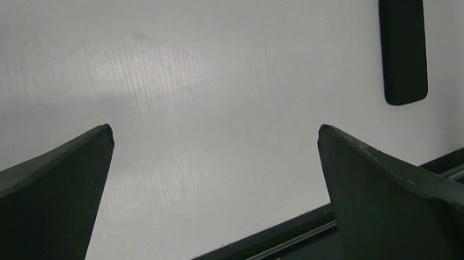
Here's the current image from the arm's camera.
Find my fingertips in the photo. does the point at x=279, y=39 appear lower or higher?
Higher.
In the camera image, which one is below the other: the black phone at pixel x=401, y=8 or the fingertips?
The fingertips.
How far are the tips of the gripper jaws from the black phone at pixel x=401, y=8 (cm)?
41.2 cm.
